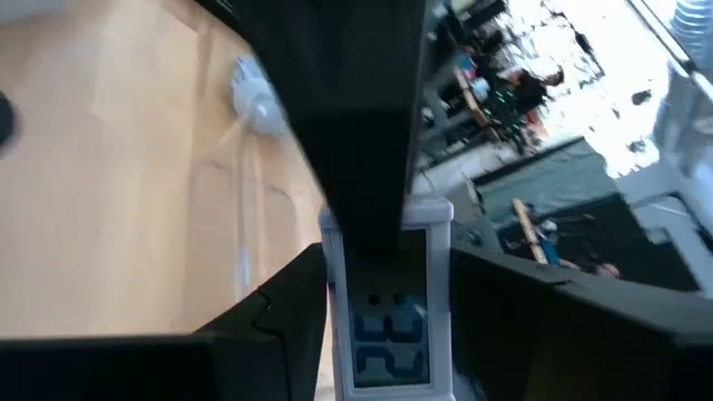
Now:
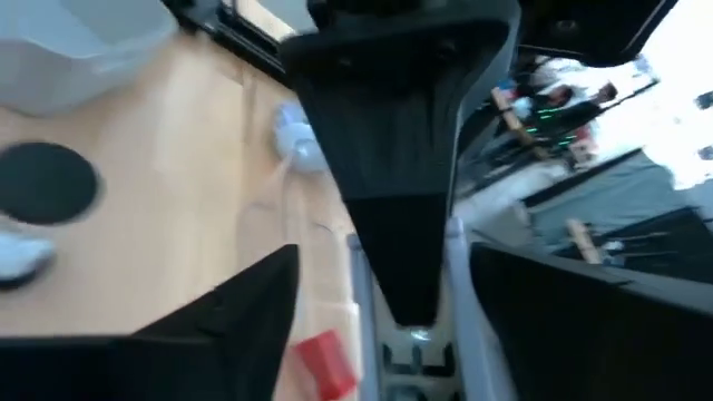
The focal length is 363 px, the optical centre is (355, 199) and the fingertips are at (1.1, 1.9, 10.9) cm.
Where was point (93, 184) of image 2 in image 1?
[10, 116]
